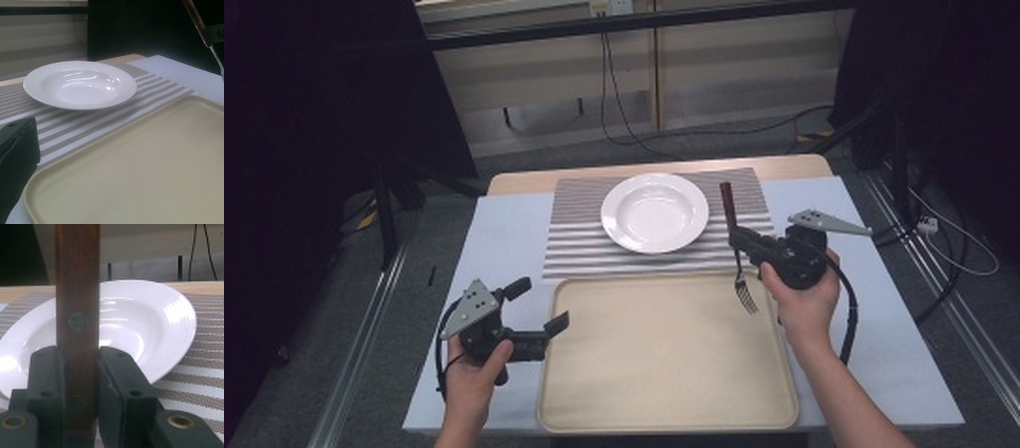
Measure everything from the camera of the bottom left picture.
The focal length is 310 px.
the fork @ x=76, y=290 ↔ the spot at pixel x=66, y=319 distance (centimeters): 0.8
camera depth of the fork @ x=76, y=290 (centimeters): 8.6
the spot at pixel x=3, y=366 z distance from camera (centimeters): 31.6
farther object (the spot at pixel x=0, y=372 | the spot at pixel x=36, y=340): spot at pixel x=36, y=340
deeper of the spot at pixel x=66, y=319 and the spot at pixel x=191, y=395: spot at pixel x=191, y=395
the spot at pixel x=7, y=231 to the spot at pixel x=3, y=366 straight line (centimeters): 103.3
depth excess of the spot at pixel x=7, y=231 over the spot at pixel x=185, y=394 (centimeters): 92.1
